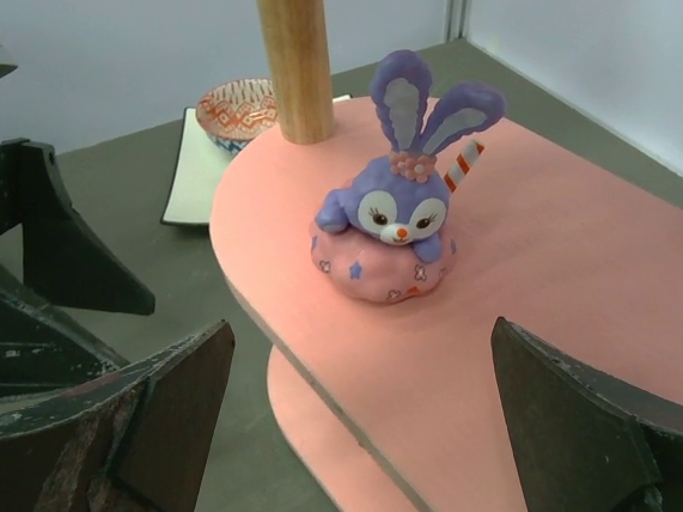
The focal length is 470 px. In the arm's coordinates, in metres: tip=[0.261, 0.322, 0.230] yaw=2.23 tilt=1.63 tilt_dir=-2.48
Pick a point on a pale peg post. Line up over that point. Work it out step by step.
Pale peg post: at (291, 2)
Going straight down, the gripper lands at: (362, 366)
Error right in the image ~ -0.033 m
Error up in the image ~ 0.131 m
Image right, in the arm's axes = (cos(yaw), sin(yaw)) = (cos(2.23), sin(2.23)) = (-0.612, 0.790)
Image up, in the arm's axes = (-sin(yaw), cos(yaw)) = (-0.790, -0.612)
Move = error right * image right + error up * image up = -0.033 * (-0.612, 0.790) + 0.131 * (-0.790, -0.612) = (-0.083, -0.106) m
Goal = tip + move = (0.261, 0.322) + (-0.083, -0.106) = (0.178, 0.216) m
Distance to move = sqrt((-0.083)**2 + (-0.106)**2) = 0.135 m
Lined up already (within 0.02 m)? 0.135 >= 0.02, so no
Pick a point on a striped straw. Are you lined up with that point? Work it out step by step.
Striped straw: at (455, 175)
Going straight down, the gripper lands at: (362, 366)
Error right in the image ~ 0.032 m
Error up in the image ~ 0.055 m
Image right, in the arm's axes = (cos(yaw), sin(yaw)) = (cos(2.23), sin(2.23)) = (-0.612, 0.790)
Image up, in the arm's axes = (-sin(yaw), cos(yaw)) = (-0.790, -0.612)
Move = error right * image right + error up * image up = 0.032 * (-0.612, 0.790) + 0.055 * (-0.790, -0.612) = (-0.063, -0.008) m
Goal = tip + move = (0.261, 0.322) + (-0.063, -0.008) = (0.198, 0.314) m
Distance to move = sqrt((-0.063)**2 + (-0.008)**2) = 0.064 m
Lined up (within 0.02 m)? 0.064 >= 0.02, so no
